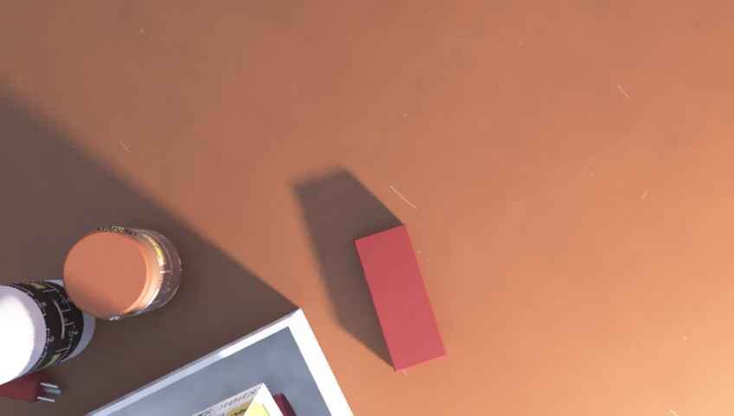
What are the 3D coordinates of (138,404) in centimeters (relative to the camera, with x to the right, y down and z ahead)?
(-21.1, 18.1, 96.6)

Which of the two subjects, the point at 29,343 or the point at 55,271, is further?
the point at 55,271

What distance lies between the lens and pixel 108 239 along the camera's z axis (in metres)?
0.839

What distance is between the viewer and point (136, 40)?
98.3 centimetres

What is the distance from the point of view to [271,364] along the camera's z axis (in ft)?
3.176

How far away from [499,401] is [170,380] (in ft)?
1.018

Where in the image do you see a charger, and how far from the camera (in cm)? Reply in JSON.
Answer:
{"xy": [28, 388], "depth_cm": 93.2}

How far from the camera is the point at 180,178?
978 mm

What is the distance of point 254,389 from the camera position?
0.832 meters

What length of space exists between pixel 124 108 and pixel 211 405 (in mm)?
288

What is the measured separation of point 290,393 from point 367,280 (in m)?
0.130

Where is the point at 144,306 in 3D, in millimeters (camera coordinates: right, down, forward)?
(-183, 81, 863)

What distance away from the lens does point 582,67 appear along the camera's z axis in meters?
0.982

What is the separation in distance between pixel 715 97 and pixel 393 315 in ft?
1.200

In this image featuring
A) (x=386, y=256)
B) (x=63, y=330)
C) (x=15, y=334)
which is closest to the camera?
(x=15, y=334)

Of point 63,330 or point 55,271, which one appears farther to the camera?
point 55,271

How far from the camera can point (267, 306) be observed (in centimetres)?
97.3

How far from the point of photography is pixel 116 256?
0.838 m
